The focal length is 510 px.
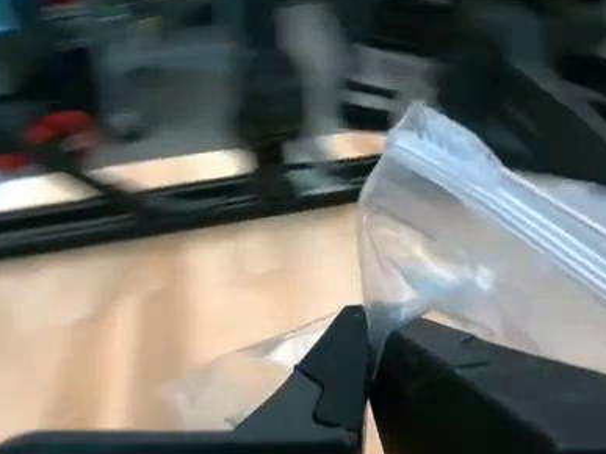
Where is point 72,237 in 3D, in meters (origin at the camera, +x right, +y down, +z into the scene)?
(-0.255, 0.012, 0.567)

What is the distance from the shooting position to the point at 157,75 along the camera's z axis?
2.920m

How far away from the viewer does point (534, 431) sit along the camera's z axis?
0.043 meters

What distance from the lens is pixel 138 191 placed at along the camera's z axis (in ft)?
1.877

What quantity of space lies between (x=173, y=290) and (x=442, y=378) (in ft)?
1.524

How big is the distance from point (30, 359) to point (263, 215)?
278 millimetres

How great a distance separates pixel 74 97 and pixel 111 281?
219.9 centimetres

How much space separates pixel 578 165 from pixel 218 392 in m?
0.322

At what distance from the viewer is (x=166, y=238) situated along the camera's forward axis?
57.6 centimetres

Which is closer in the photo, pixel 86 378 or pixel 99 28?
pixel 86 378

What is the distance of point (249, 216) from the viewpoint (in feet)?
1.951

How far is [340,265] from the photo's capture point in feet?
1.700

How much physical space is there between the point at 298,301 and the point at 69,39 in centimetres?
226.9

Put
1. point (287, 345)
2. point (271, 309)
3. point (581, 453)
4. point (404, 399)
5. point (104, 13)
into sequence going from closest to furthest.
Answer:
point (581, 453) < point (404, 399) < point (287, 345) < point (271, 309) < point (104, 13)

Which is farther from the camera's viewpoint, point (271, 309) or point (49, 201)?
point (49, 201)

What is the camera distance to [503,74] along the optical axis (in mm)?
179

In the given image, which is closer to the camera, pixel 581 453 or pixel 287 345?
pixel 581 453

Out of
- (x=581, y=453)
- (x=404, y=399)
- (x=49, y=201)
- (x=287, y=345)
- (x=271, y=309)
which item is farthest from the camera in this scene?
(x=49, y=201)

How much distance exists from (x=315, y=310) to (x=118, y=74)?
238.0cm

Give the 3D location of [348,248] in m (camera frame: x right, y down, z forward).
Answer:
(0.049, 0.023, 0.542)

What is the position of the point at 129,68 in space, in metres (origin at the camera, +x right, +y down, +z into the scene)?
(-0.849, -0.776, 2.510)

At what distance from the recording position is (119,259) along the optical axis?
21.70 inches

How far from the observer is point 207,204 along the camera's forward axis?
58.8cm
